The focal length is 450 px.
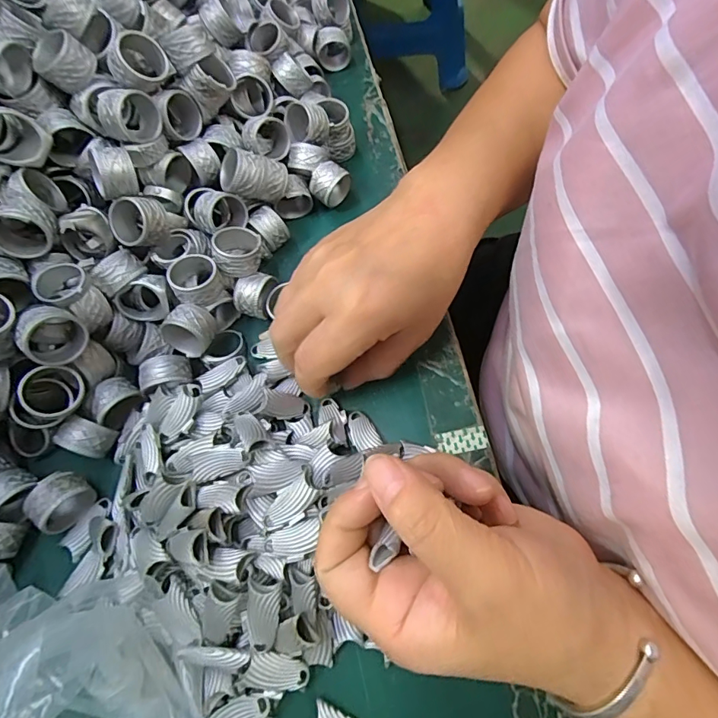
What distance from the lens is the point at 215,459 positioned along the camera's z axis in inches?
9.67

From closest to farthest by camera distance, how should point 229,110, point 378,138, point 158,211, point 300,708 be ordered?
point 300,708 < point 158,211 < point 229,110 < point 378,138

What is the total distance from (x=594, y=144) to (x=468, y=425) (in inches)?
6.12

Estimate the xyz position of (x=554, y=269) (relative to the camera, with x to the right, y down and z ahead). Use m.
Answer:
(0.094, -0.043, 0.205)

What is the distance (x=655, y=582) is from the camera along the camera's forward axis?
0.163m

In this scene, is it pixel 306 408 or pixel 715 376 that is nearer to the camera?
pixel 715 376

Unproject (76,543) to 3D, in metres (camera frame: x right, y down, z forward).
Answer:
(-0.147, 0.096, 0.266)

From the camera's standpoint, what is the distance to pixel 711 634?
0.148m

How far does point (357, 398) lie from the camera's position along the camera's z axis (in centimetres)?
27.1

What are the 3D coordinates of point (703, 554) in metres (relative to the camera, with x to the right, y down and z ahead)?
(0.112, 0.063, 0.140)

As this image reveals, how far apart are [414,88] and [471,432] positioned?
46.91 inches

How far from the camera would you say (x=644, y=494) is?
15.9cm

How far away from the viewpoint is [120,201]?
0.266 meters

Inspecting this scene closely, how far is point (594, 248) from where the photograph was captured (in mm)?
189

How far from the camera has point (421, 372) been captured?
0.271 m

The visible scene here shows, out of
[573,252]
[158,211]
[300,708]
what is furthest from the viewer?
[158,211]

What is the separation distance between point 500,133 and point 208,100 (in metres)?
0.179

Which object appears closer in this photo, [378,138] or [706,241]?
[706,241]

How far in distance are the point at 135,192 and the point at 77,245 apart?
0.148ft

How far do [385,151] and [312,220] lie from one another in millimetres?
79

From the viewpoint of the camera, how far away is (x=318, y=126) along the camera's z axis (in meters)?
0.294

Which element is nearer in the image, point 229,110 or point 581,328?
point 581,328

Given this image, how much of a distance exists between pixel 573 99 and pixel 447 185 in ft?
0.232
